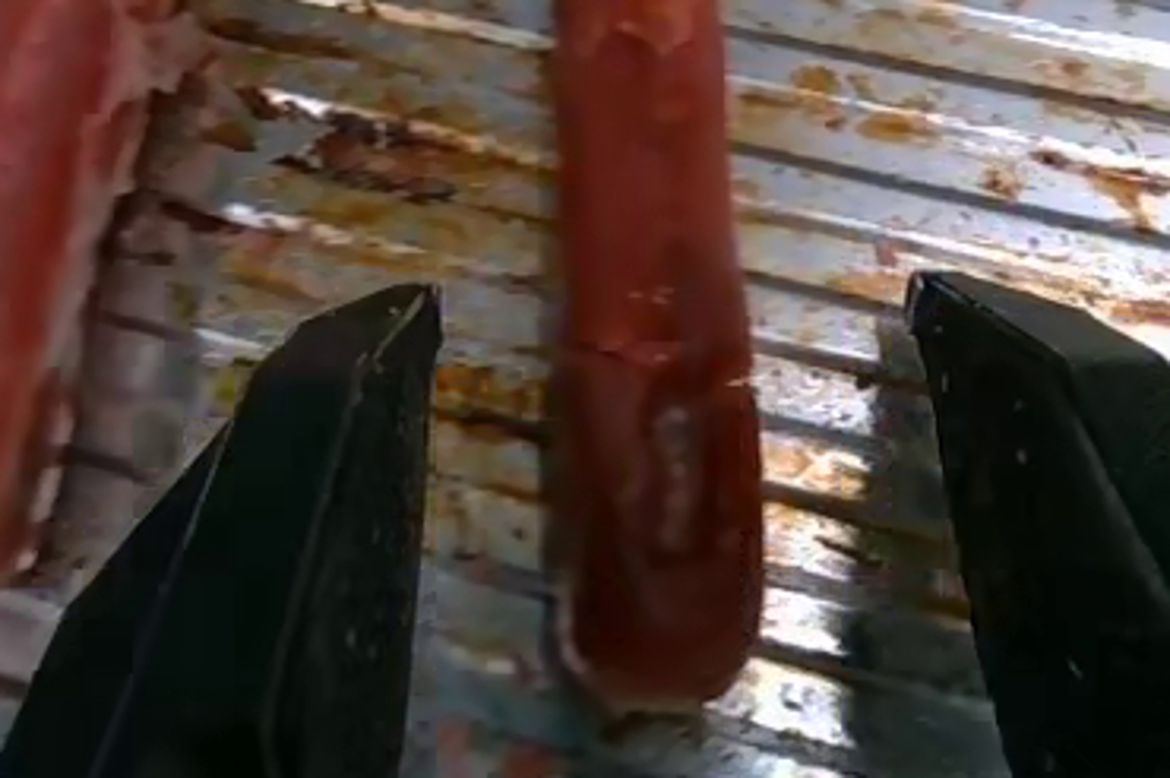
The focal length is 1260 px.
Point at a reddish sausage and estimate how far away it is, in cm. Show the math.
Pixel: (656, 419)
Edge pixels: (561, 216), (732, 216)
Apparent size = 732 − 561 = 171 px
Actual size ≈ 1.4 cm
Depth = focal length × actual size ÷ apparent size = 1260 × 1.4 ÷ 171 = 10.3 cm
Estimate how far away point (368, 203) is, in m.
0.115
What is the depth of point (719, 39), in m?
0.112
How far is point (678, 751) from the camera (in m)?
0.097
